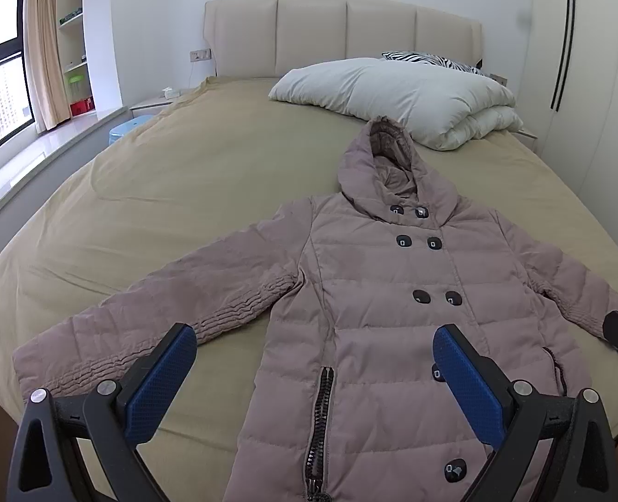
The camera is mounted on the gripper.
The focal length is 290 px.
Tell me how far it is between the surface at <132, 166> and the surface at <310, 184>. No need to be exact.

Roughly 52 cm.

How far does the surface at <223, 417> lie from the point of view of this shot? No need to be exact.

Roughly 26 cm.

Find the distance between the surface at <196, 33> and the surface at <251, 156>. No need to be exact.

Roughly 157 cm.

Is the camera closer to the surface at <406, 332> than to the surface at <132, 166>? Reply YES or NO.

YES.

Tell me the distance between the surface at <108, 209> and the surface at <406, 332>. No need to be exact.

Roughly 63 cm.

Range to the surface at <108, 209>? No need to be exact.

Roughly 53 cm.

